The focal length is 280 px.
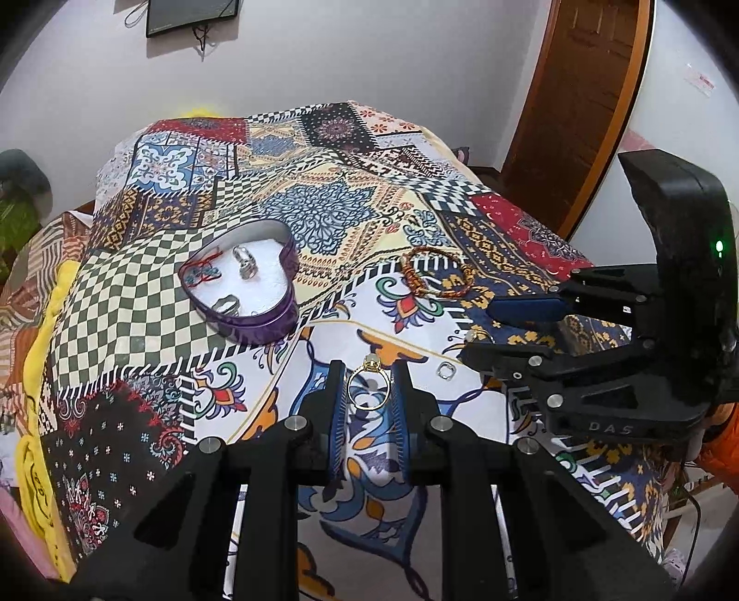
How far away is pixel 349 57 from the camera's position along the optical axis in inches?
39.30

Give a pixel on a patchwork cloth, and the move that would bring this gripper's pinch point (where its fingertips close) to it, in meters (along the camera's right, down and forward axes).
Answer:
[324,217], offset (-0.046, -0.114, 0.142)

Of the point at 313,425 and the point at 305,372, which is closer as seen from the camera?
the point at 313,425

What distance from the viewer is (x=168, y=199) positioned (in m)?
0.34

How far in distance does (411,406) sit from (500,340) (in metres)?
0.11

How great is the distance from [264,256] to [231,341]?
2.79 inches

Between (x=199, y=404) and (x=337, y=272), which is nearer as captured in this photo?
(x=199, y=404)

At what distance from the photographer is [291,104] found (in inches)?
42.75

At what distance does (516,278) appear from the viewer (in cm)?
22.1

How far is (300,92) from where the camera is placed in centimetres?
105.8

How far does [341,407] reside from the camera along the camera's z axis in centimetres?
9.9

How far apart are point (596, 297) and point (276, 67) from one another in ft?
4.61

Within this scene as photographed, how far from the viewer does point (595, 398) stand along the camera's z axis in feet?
0.26

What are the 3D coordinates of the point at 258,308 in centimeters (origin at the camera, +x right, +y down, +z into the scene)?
(-7.6, 0.7, 18.3)

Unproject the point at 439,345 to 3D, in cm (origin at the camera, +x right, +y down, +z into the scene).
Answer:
(4.2, 2.9, 16.7)

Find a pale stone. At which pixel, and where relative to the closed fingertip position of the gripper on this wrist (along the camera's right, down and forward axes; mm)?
(370, 363), offset (0, 1, 23)

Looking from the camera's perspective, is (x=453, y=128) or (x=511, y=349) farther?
(x=453, y=128)

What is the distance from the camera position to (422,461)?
0.07 metres

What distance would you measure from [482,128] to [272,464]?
7.130 ft
